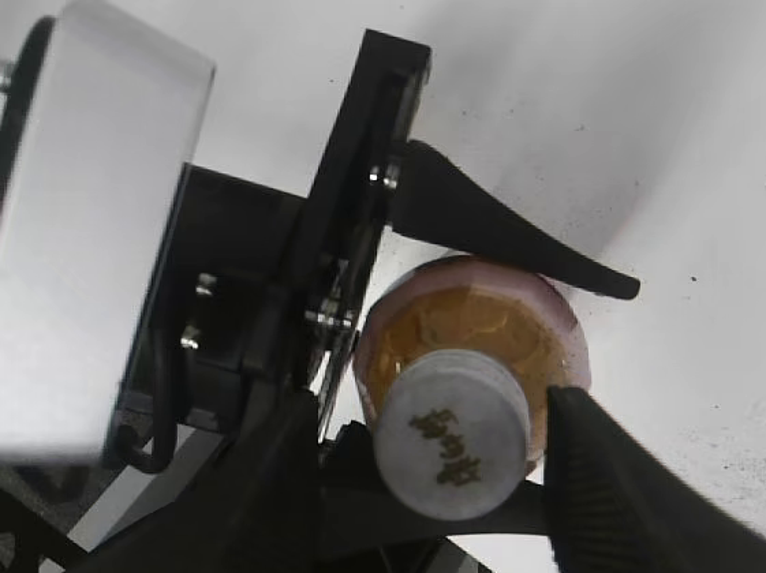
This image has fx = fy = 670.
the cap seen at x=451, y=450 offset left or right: right by 0.1 in
